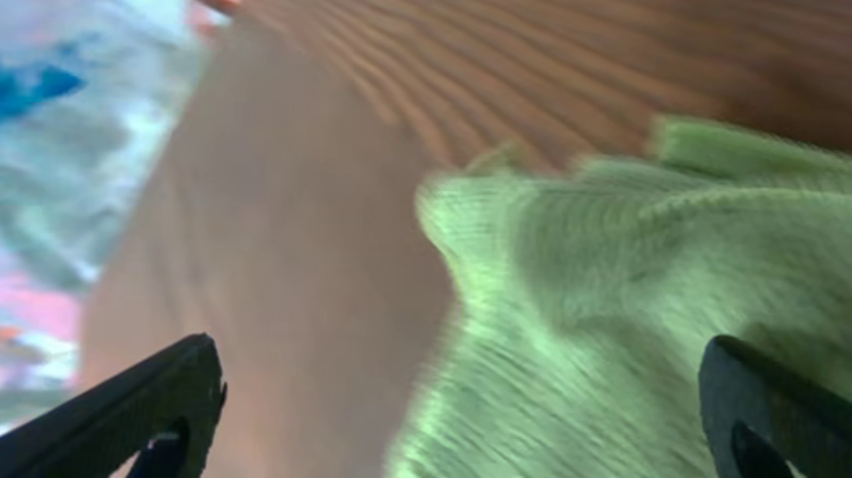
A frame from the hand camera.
From the tips of the fingers, how far forward along the approach axis is the green cloth at pixel (784, 243)? [inches]
0.8
what correction lines the end effector up with the green cloth at pixel (784, 243)? horizontal and vertical
[inches] Positive means right and down.
+2.6, -0.6
